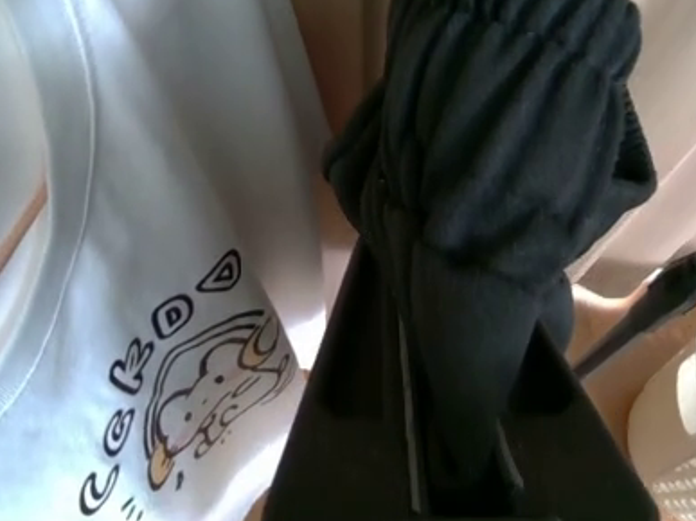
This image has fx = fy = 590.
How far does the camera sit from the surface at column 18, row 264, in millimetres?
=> 222
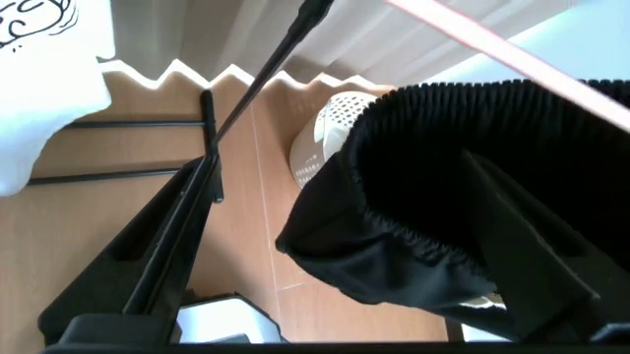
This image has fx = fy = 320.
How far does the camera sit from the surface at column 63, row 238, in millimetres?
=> 910
